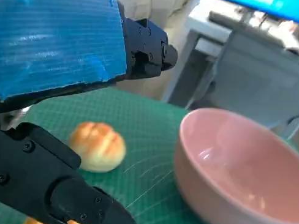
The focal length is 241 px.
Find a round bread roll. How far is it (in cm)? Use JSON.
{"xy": [97, 147], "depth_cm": 31.4}
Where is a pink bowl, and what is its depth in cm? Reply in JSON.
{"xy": [250, 182], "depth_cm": 37.1}
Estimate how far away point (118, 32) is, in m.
0.081
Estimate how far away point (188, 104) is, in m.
1.214
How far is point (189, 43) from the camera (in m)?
1.209
